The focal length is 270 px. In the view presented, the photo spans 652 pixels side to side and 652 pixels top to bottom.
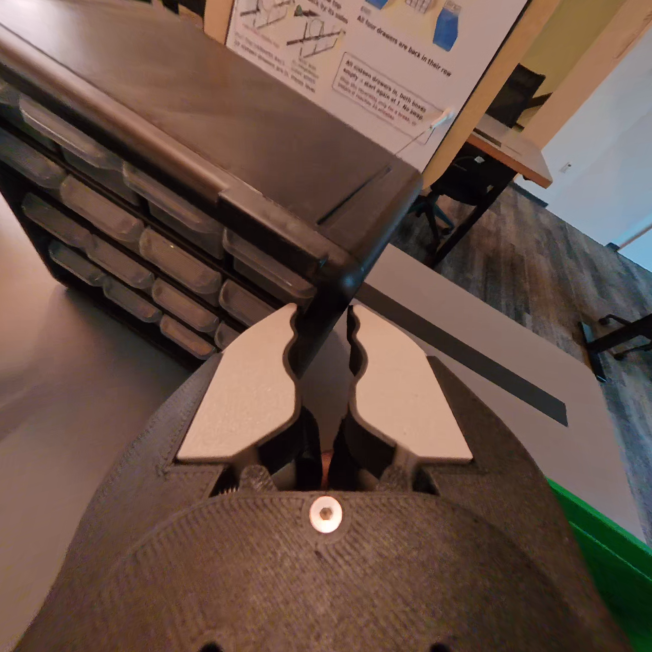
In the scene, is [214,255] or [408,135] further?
[408,135]

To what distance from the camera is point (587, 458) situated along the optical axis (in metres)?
0.40

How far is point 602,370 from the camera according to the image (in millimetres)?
1844

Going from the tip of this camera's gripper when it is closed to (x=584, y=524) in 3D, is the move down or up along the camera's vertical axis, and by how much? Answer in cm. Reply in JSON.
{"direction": "down", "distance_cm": 18.0}

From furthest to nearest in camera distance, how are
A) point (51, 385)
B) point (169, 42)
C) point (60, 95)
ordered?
1. point (51, 385)
2. point (169, 42)
3. point (60, 95)

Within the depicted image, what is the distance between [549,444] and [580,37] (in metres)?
6.47

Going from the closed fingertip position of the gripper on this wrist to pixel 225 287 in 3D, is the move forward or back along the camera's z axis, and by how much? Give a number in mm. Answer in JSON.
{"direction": "forward", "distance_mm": 21}

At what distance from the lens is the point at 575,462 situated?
0.39 metres

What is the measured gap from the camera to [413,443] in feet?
0.22

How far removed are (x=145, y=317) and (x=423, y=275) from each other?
46.0 cm

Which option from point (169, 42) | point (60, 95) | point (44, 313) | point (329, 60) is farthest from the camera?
point (329, 60)

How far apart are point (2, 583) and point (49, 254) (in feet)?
0.79

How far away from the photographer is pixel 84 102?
0.391 feet

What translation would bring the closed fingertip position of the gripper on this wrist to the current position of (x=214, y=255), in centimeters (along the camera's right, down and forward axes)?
(-6.4, -3.2, 1.3)

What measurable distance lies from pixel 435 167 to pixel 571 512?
1.209ft

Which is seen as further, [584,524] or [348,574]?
[584,524]

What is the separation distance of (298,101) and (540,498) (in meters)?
0.26

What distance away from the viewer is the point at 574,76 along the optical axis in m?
3.55

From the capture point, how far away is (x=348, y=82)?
0.31 metres

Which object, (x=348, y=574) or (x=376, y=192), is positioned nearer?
(x=348, y=574)

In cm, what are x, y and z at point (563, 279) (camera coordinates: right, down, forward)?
(224.5, -43.4, 258.2)

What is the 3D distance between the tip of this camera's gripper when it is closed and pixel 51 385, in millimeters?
258

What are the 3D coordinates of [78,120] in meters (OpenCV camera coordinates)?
(-0.111, -0.092, 0.123)

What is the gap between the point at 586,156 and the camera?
3.25 m

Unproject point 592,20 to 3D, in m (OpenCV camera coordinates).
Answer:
(3.692, -4.238, 3.791)

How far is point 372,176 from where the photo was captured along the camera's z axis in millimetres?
173

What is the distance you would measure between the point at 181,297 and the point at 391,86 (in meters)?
0.32
